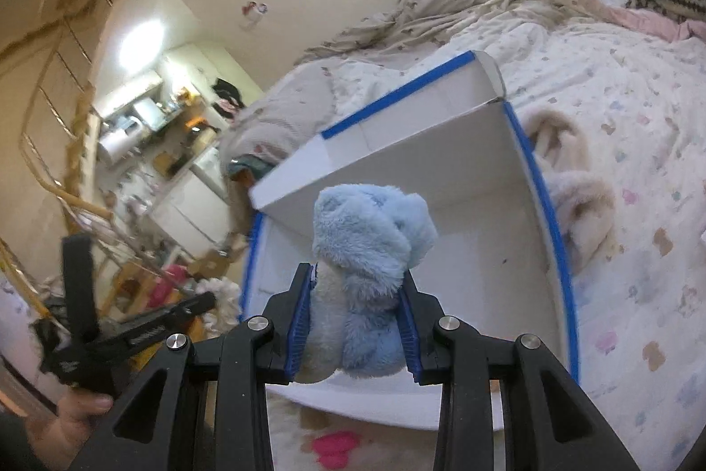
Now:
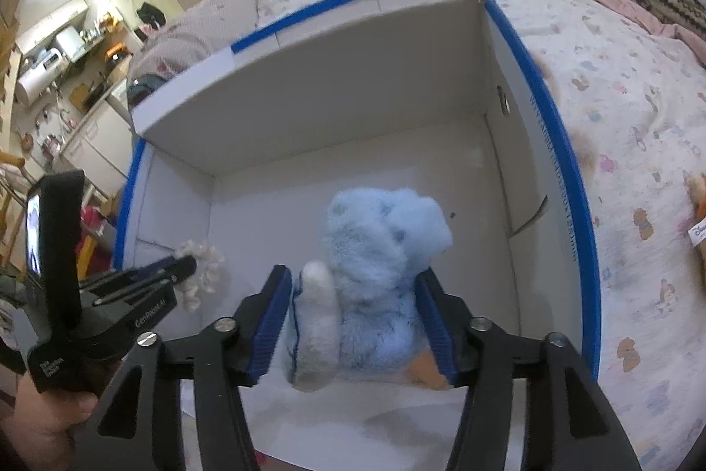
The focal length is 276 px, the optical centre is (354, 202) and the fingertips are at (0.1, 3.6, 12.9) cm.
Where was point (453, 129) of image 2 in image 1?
[502, 196]
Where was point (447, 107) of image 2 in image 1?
[494, 180]
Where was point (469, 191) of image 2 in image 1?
[516, 242]
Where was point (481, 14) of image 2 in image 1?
[502, 114]
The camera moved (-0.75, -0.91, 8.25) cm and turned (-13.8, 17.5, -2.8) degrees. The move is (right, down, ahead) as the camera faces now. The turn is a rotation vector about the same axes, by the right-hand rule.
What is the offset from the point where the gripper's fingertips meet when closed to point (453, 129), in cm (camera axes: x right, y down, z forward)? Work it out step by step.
Match in image 1: (502, 196)
Lens distortion: too large to triangulate
Estimated depth ≈ 21.9 cm
Right of the camera ≈ 8.5 cm
Down from the camera ≈ -6.2 cm
Offset = (right, down, depth) - fingertips = (8.5, -6.2, 21.9) - (0.1, 3.6, 12.9) = (8.4, -9.8, 9.0) cm
Would closing now pinch that exact spot? no
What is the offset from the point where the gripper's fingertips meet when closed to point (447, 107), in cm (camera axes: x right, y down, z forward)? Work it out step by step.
Match in image 1: (494, 180)
Lens distortion: too large to triangulate
Estimated depth ≈ 20.6 cm
Right of the camera ≈ 7.6 cm
Down from the camera ≈ -7.8 cm
Offset = (right, down, depth) - fingertips = (7.6, -7.8, 20.6) - (0.1, 3.6, 12.9) = (7.5, -11.4, 7.7) cm
Would closing now pinch that exact spot? no
